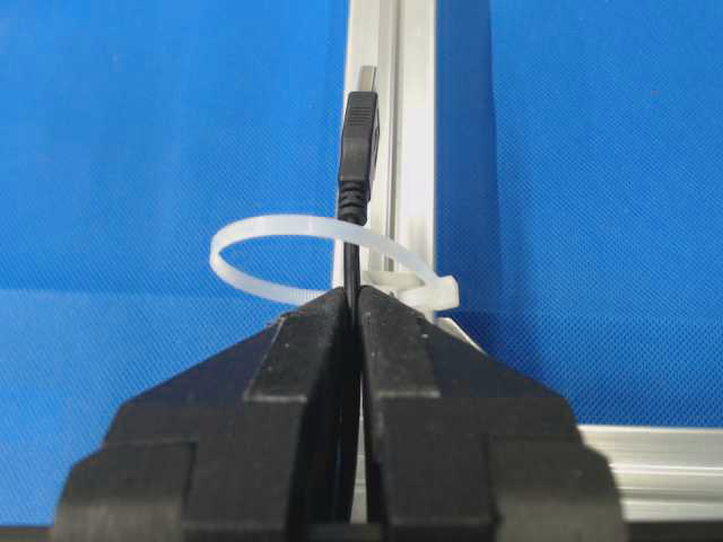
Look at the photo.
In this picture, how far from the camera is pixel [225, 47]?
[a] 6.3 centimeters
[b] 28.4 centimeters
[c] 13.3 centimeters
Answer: b
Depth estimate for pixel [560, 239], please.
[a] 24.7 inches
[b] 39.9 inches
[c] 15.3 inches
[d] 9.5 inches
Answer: d
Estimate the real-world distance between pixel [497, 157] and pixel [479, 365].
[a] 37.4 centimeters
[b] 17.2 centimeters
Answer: b
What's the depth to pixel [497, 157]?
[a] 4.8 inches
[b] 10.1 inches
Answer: b
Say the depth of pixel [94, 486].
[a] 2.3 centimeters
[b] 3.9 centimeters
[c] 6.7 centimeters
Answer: c
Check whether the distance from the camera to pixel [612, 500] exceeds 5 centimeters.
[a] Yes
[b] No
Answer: a
